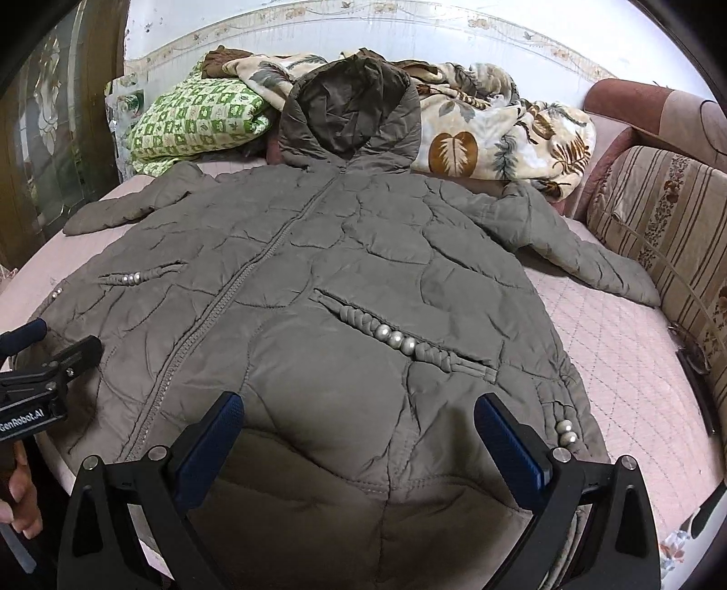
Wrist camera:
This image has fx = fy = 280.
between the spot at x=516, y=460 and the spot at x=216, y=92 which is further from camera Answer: That would be the spot at x=216, y=92.
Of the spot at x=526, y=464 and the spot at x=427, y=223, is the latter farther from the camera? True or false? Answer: True.
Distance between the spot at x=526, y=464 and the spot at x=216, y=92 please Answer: It comes to 80.1 centimetres.
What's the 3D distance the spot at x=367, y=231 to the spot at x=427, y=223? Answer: Around 8.1 centimetres.
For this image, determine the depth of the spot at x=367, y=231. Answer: Roughly 28.7 centimetres.
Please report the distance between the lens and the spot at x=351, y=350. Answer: Around 16.4 centimetres.
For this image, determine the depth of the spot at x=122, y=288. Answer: The depth is 19.2 centimetres.
